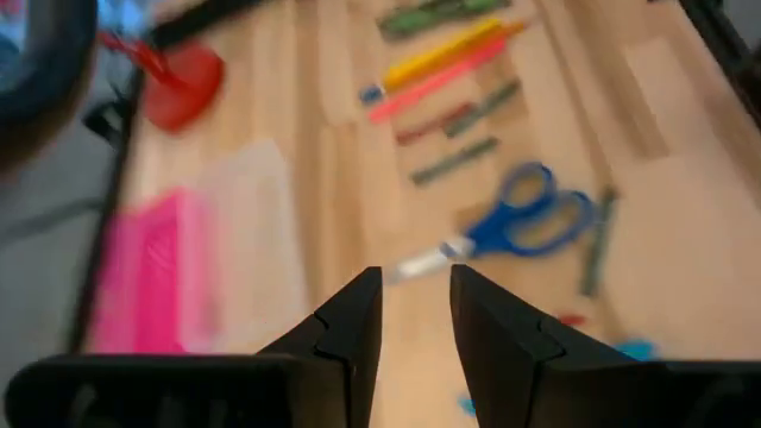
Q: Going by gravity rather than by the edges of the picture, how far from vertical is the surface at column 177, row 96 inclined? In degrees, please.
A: 86 deg
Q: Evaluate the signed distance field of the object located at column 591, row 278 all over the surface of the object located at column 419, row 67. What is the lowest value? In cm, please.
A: 19.7 cm
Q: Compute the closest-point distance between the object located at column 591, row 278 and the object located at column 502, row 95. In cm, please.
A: 12.7 cm
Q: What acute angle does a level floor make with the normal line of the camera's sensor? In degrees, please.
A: 57 deg
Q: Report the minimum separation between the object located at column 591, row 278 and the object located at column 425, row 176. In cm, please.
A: 10.1 cm
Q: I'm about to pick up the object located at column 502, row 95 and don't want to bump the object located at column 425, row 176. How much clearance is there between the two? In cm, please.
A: 2.0 cm
